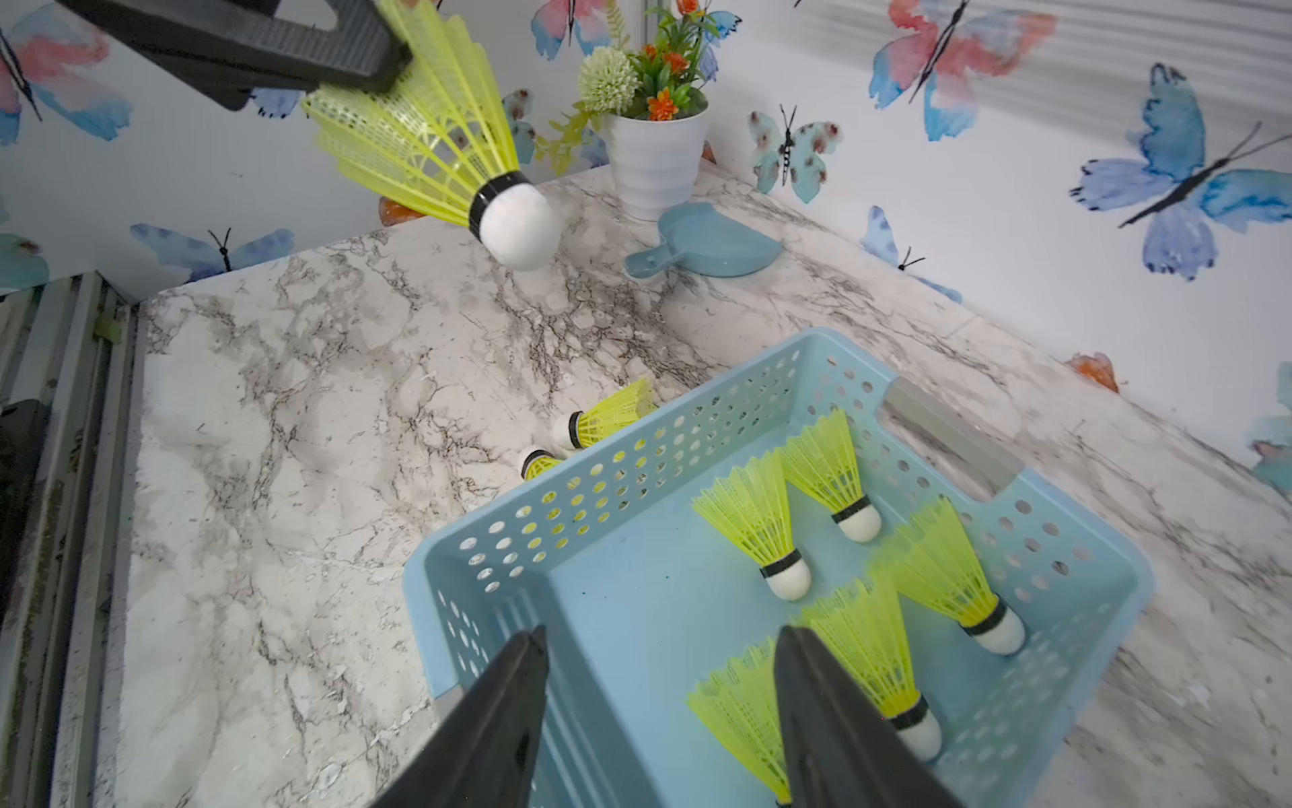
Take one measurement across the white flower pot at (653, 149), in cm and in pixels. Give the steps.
Physical span ~ 10.4 cm
Edges: (611, 169), (698, 163)
Apparent span = sqrt((698 - 611)**2 + (169 - 163)**2) = 87 px
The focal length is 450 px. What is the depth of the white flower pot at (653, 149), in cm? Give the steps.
Depth = focal length * physical span / apparent span = 450 * 10.4 / 87 = 53.8 cm
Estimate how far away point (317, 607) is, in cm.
27.5
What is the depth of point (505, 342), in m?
0.43
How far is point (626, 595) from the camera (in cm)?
27.8
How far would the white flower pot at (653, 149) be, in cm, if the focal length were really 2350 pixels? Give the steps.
Depth = focal length * physical span / apparent span = 2350 * 10.4 / 87 = 280.9 cm
